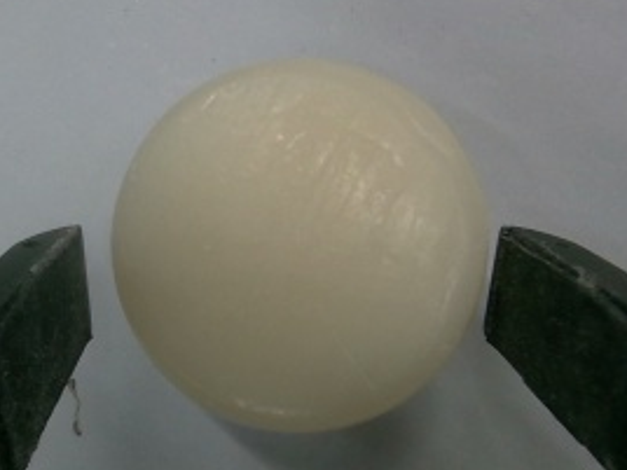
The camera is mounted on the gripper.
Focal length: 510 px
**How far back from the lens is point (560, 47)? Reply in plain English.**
Looks like 12.2 centimetres.

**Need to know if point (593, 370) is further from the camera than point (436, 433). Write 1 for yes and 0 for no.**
0

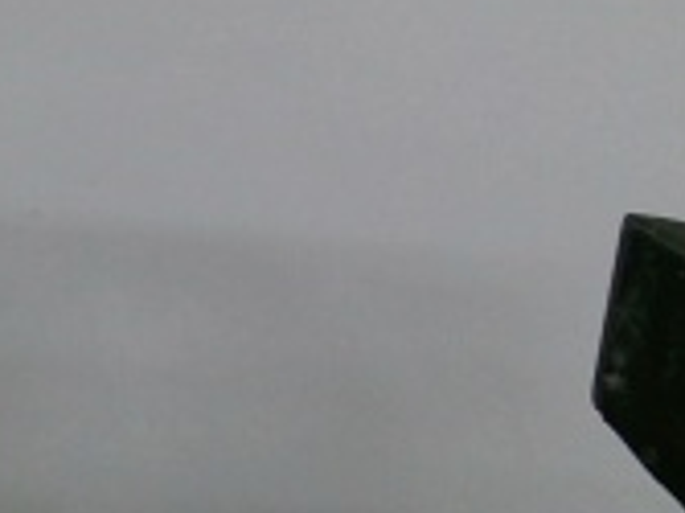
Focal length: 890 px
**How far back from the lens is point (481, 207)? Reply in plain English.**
Looks like 18.8 centimetres.

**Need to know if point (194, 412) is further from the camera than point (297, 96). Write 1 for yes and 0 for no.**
0

